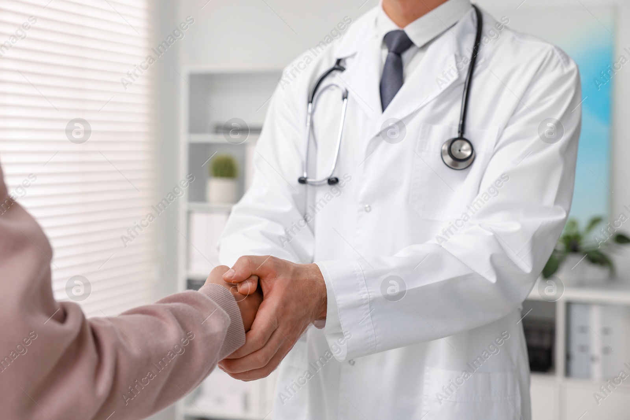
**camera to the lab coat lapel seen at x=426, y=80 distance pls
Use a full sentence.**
The camera sees the lab coat lapel seen at x=426, y=80 at a depth of 123 cm.

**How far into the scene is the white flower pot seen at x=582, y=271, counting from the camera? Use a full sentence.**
Measured from the camera, the white flower pot seen at x=582, y=271 is 194 cm away.

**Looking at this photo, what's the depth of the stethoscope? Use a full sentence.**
The stethoscope appears at a camera distance of 117 cm.

